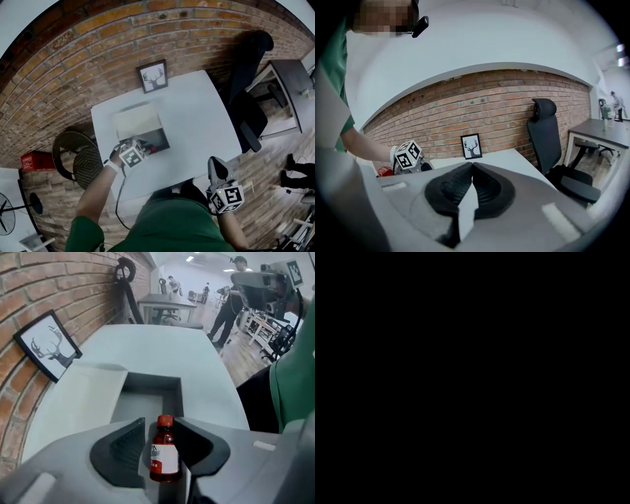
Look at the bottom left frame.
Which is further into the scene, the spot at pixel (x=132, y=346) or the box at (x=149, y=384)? The spot at pixel (x=132, y=346)
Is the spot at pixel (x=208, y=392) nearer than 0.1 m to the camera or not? No
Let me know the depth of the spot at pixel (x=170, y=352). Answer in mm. Approximately 335 mm
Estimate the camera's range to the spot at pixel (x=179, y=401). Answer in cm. Approximately 19.0 cm
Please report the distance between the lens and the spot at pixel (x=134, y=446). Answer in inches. Approximately 3.0 in
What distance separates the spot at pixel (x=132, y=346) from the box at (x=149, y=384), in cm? Approximately 21.3 cm
